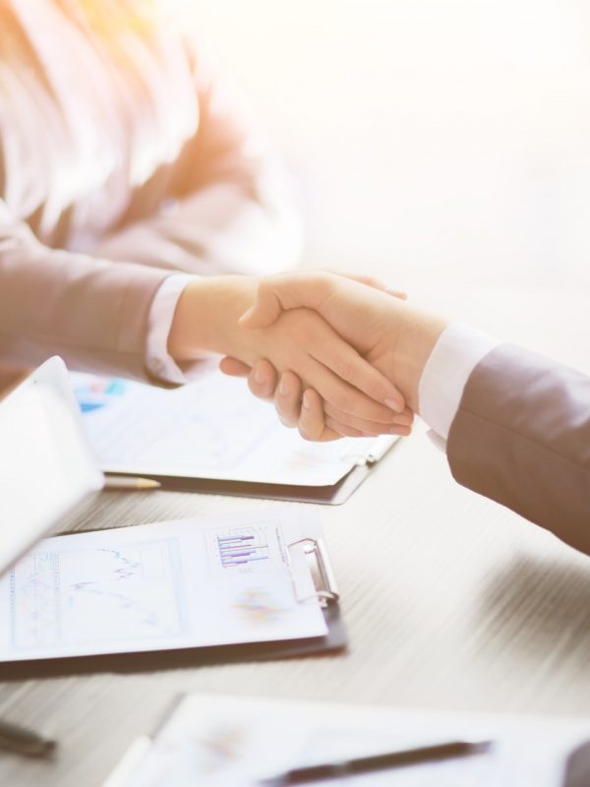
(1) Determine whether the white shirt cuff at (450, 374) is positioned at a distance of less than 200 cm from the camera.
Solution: Yes
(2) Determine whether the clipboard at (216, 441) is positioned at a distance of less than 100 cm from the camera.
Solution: No
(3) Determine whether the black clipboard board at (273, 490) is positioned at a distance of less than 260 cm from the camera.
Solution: Yes
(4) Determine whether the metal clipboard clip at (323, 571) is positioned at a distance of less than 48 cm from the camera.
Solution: No
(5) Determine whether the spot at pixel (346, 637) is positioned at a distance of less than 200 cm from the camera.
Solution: Yes
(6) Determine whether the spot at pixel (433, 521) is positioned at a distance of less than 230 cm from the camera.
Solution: Yes
